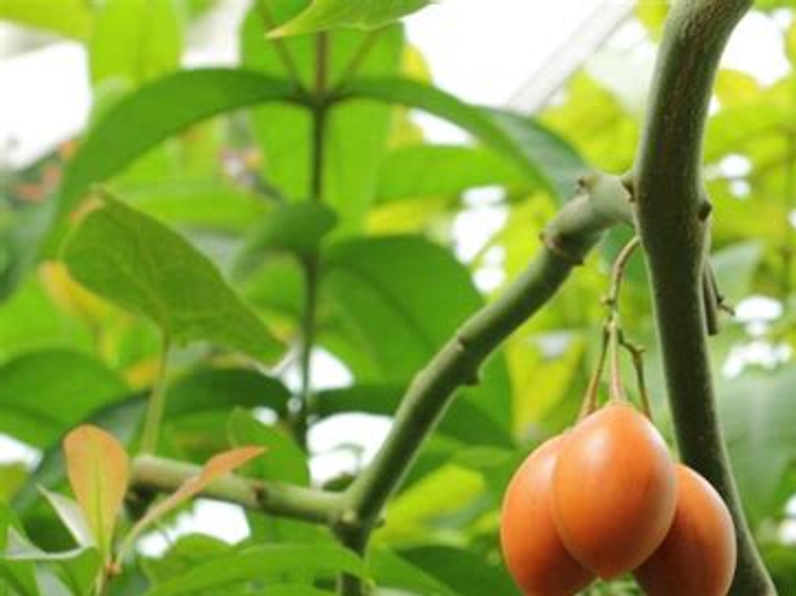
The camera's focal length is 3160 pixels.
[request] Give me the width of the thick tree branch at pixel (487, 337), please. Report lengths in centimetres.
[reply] About 1.3 centimetres across.
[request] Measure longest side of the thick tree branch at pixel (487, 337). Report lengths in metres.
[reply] About 0.151 metres.
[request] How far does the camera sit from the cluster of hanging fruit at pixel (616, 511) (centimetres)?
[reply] It's roughly 92.5 centimetres from the lens.
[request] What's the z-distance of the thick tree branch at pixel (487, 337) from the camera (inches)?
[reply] 44.1 inches from the camera.
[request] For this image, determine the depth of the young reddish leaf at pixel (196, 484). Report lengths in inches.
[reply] Looks like 45.0 inches.
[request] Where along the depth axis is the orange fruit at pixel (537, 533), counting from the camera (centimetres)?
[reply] About 95.3 centimetres from the camera.
